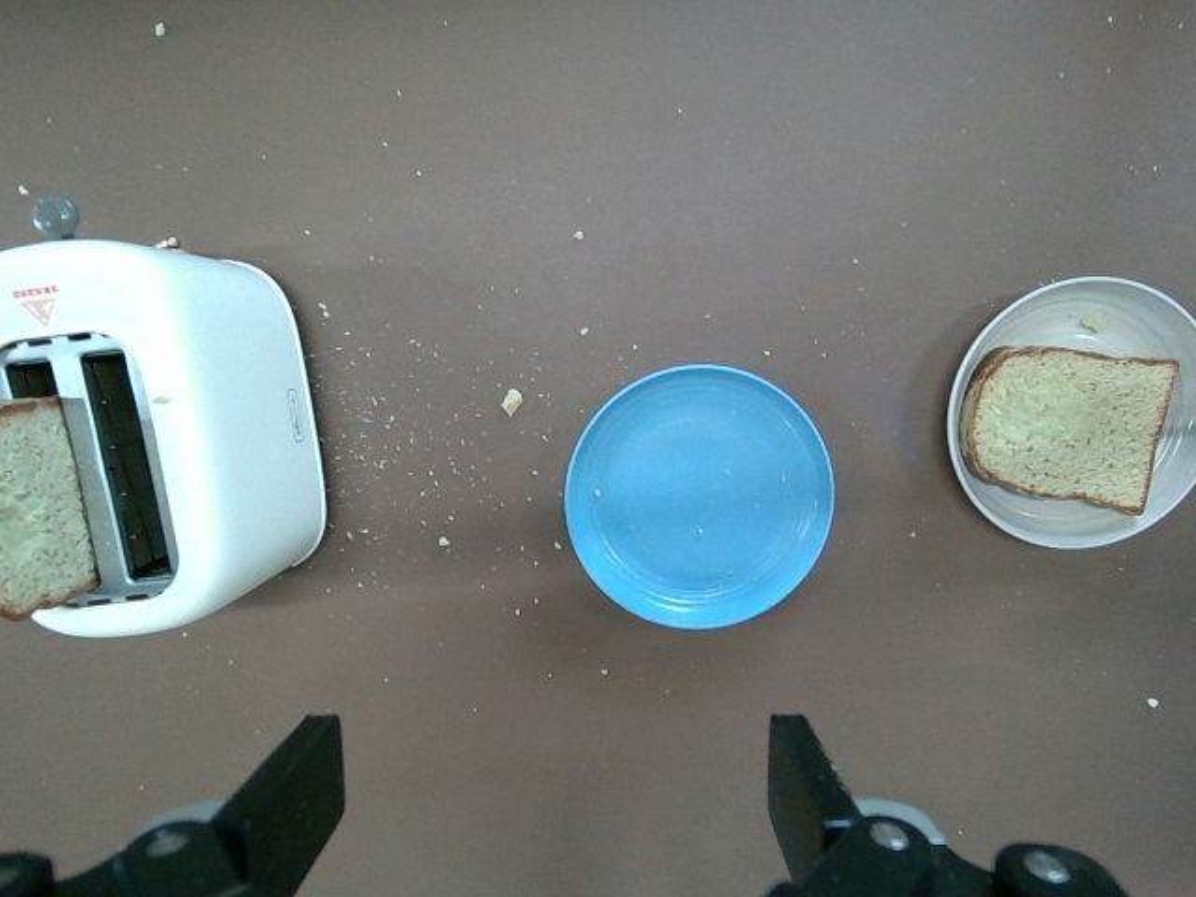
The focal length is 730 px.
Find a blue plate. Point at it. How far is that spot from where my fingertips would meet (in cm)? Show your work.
Where the fingertips would meet: pixel (559, 730), depth: about 16.4 cm
Blue plate: pixel (699, 484), depth: about 54.7 cm
Forward = object depth - fingertip depth = 54.7 - 16.4 = 38.3 cm
Right of the fingertips: about 8.2 cm
Down from the fingertips: about -4.1 cm
Distance = sqrt(forward^2 + right^2 + down^2) = sqrt(38.3^2 + 8.2^2 + (-4.1)^2) = 39.4 cm
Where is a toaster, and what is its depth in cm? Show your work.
Position in the image: (169, 350)
Edge pixels: (133, 246), (190, 621)
Span in the image = sqrt((190 - 133)^2 + (621 - 246)^2) = 379 px
Actual span: about 20.9 cm
Depth = focal length * actual span / span in the image = 730 * 20.9 / 379 = 40.3 cm
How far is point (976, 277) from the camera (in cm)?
52.7
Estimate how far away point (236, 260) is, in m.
0.529
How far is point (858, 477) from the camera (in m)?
0.550
